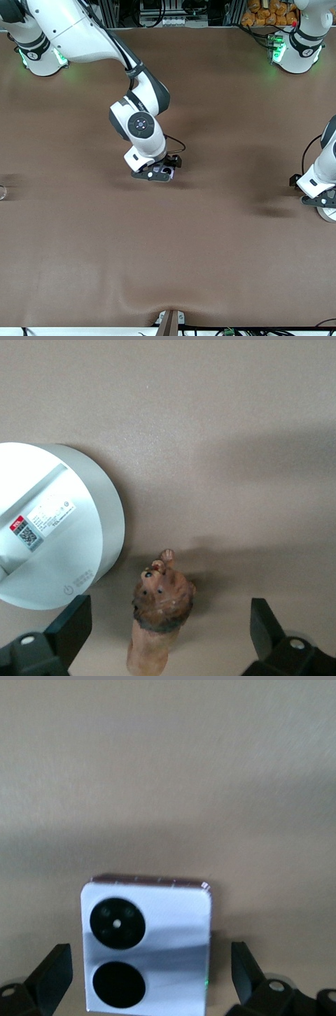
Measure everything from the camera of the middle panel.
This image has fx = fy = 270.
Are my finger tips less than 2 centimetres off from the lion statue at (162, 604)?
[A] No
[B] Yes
A

